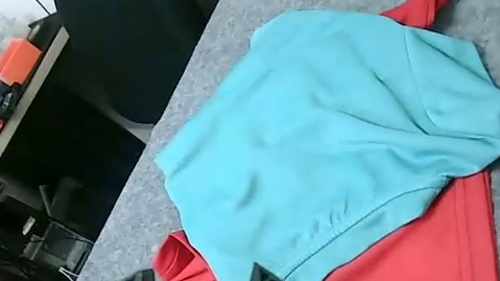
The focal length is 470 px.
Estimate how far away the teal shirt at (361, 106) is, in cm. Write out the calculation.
Actual span ≈ 24.0 cm
Endpoints: (185, 230), (458, 40)
Span in the image = sqrt((458 - 185)^2 + (230 - 40)^2) = 333 px
Depth = focal length * actual span / span in the image = 470 * 24.0 / 333 = 33.9 cm
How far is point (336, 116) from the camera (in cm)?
35.5
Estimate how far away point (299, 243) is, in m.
0.337
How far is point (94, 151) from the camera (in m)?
1.166
